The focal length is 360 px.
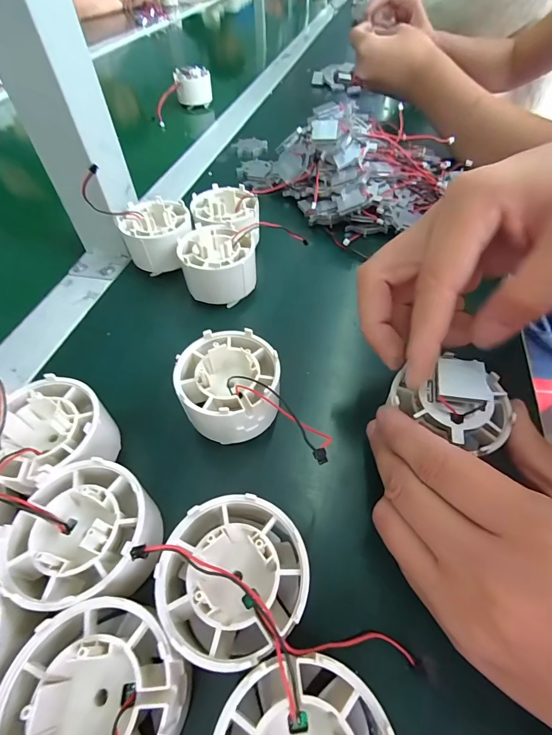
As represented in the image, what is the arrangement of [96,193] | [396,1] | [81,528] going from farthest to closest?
[396,1] → [96,193] → [81,528]

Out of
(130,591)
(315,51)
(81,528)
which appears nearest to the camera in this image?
(130,591)

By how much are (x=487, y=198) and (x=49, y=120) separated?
9.99 inches

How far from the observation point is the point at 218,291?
240 mm

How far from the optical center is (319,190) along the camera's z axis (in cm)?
31.3

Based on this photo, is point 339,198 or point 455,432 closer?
point 455,432

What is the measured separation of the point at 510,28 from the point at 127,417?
2.856 ft

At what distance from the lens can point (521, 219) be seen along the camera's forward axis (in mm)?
134

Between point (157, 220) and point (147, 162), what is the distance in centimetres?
180.3

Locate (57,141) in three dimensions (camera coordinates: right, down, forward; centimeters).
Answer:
(-14.2, -14.7, 23.0)

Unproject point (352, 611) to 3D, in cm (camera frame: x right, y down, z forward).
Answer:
(3.2, 10.1, 14.7)

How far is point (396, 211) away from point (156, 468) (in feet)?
0.905

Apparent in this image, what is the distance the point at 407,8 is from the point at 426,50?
147mm

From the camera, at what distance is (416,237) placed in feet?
0.526

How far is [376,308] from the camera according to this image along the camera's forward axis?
16.0 cm

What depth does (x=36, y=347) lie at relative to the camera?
23.6cm

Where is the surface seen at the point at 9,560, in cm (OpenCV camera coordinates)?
(-9.5, 6.9, 12.7)

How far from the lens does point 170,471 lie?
0.193 metres

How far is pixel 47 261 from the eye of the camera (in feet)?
2.183

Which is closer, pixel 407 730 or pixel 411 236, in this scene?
pixel 407 730

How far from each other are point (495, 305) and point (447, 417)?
0.049 m

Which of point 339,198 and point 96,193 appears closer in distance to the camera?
point 96,193

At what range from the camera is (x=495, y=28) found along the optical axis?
603mm
